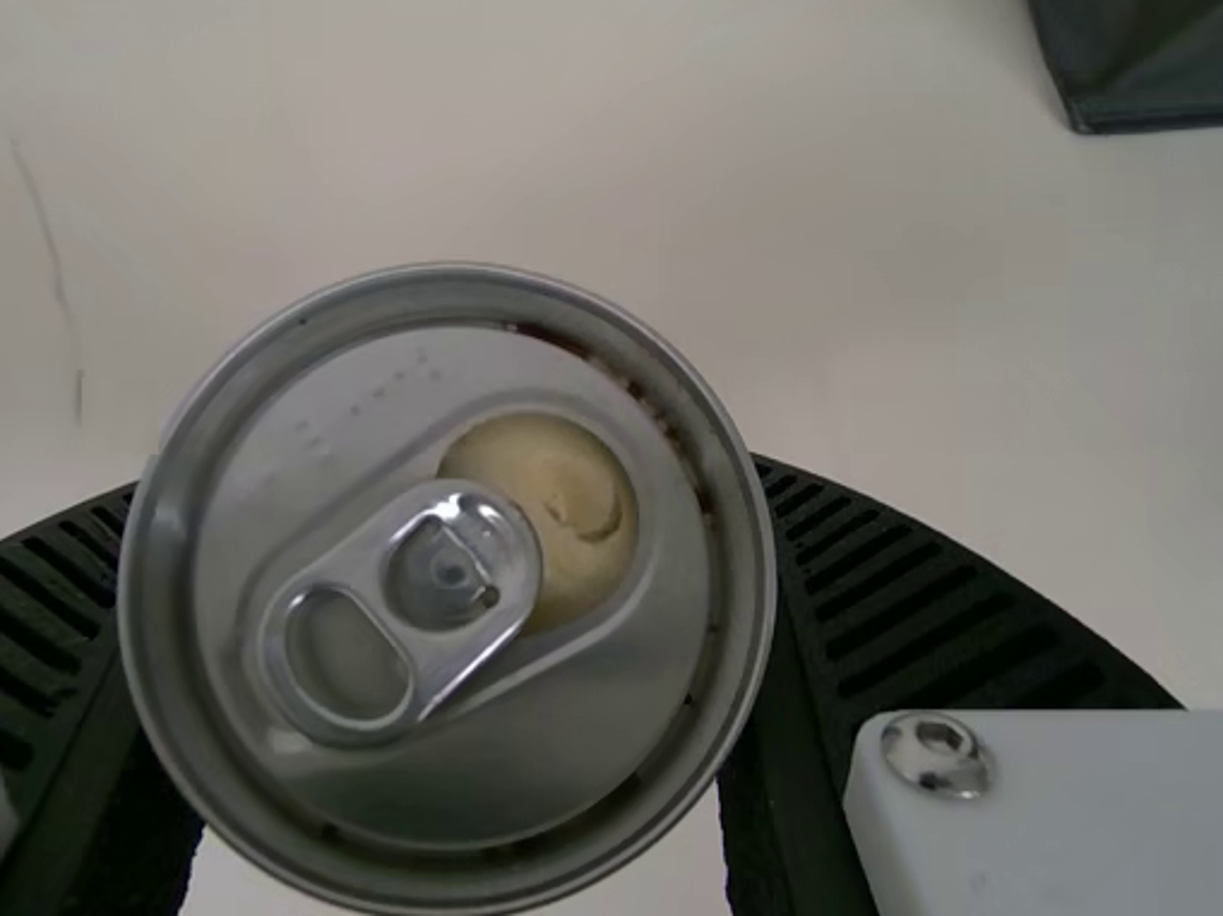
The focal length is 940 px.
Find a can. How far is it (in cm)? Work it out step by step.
Pixel: (450, 585)
Edges: (159, 448), (735, 737)
Apparent size = √((735 - 159)² + (737 - 448)²) = 644 px
Actual size ≈ 6.0 cm
Depth = focal length × actual size / apparent size = 940 × 6.0 / 644 = 8.8 cm
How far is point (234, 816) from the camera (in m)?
0.080
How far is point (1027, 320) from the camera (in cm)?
32.1
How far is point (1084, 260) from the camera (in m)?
0.330
